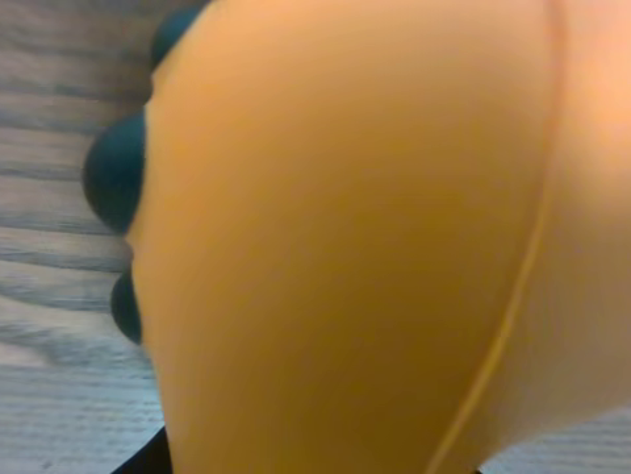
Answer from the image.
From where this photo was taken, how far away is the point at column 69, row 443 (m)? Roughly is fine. 0.11
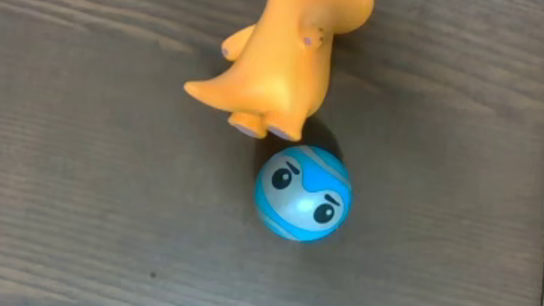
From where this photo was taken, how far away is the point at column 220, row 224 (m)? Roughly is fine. 0.33
